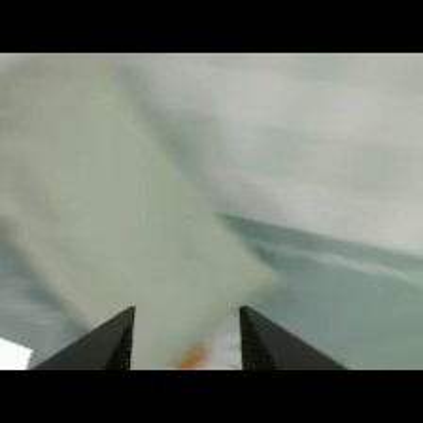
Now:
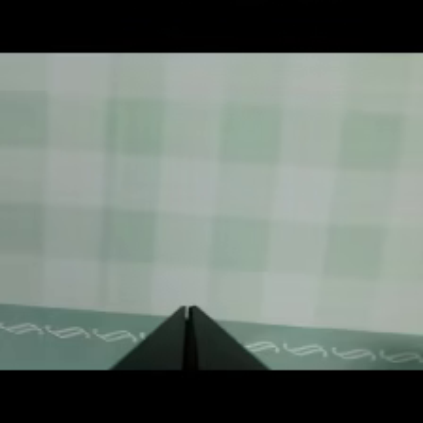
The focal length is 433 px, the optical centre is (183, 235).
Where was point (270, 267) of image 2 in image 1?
out of view
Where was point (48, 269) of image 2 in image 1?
[283, 178]
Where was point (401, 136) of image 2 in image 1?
out of view
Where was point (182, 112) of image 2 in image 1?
out of view
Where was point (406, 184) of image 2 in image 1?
out of view
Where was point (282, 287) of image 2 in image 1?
out of view
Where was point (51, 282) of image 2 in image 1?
[284, 191]
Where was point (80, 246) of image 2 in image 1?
[320, 160]
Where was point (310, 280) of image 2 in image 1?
out of view
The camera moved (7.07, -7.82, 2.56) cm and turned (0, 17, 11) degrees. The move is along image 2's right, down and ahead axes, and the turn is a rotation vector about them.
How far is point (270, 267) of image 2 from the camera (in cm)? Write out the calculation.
Same point in image 1: out of view, so can't triangulate
Depth by eye ≈ 32.8 cm
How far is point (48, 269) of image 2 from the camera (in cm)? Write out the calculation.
Same point in image 1: (283, 178)
Lens distortion: small
Corrected for the turn = (283, 178) rotated by (0, -17, -11) degrees = (141, 174)
Disparity in y = 174 − 269 = -95 px
Pixels from centre = 174 − 235 = -61 px
Depth = (focal length × move down − pixels from centre × move ahead) ÷ disparity = (433 × (-7.82) − (-61) × 2.56) ÷ (-95) = (-3386.06 − (-156.16)) ÷ (-95) = -3229.9 ÷ (-95) = 34.0 cm
